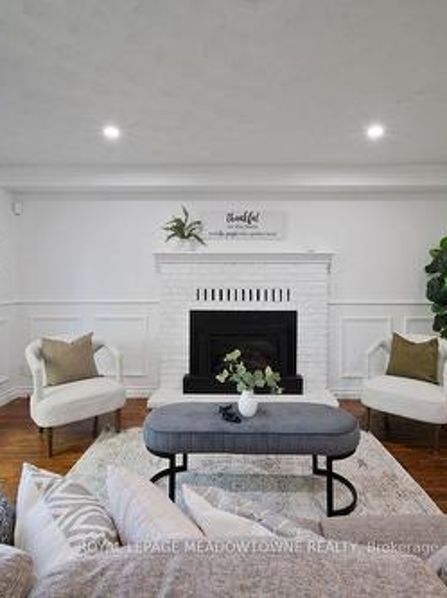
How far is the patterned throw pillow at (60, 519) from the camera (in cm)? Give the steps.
Opposite edges: (37, 467), (37, 576)
Actual span: about 24.7 cm
Apparent span = 576 - 467 = 109 px
Focal length: about 370 px
Depth = focal length * actual span / apparent span = 370 * 24.7 / 109 = 83.8 cm
